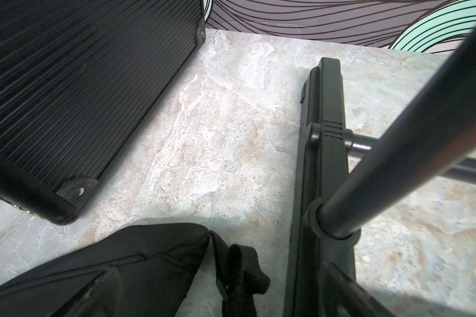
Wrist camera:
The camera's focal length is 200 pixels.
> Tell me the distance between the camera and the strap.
13.1 cm
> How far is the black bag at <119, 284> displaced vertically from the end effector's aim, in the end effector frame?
down: 0.3 cm
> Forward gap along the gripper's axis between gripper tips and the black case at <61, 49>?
7.5 cm
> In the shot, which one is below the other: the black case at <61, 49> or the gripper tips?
the gripper tips
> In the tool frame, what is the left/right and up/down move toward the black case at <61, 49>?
left: 9.6 cm; up: 8.6 cm
